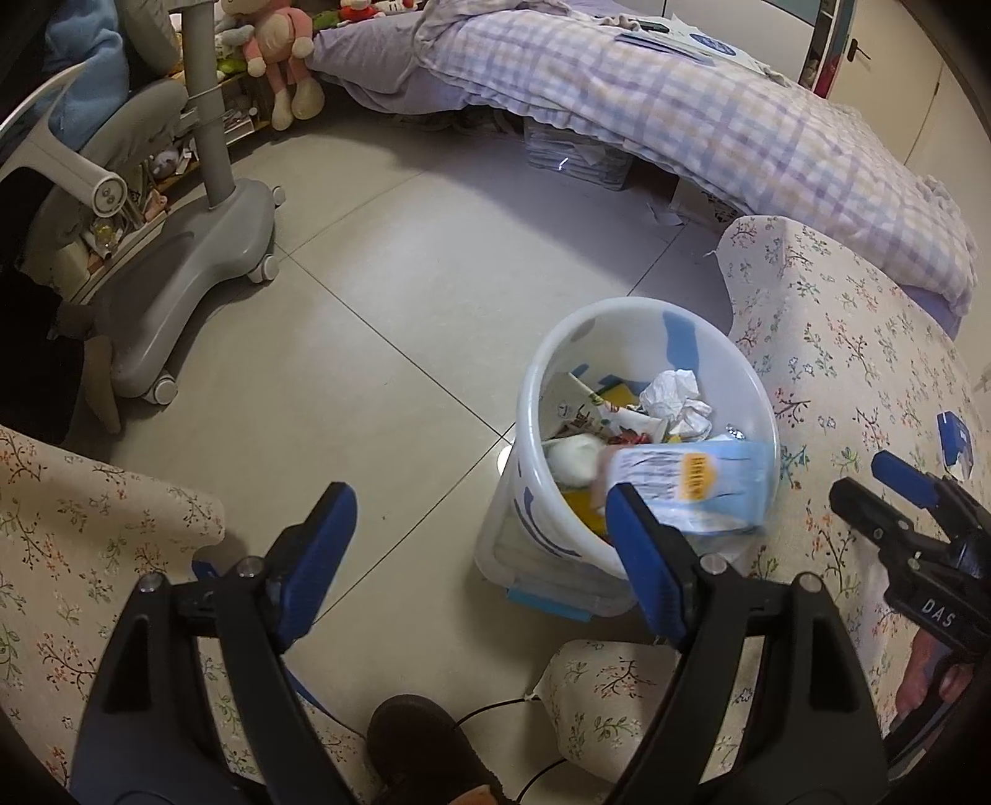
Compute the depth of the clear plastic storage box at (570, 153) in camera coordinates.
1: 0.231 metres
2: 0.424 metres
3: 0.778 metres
3: 0.778 metres
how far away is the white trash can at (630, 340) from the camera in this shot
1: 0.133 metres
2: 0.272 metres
2: 0.272 metres
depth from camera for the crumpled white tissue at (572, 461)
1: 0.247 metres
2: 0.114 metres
1: 0.247 metres
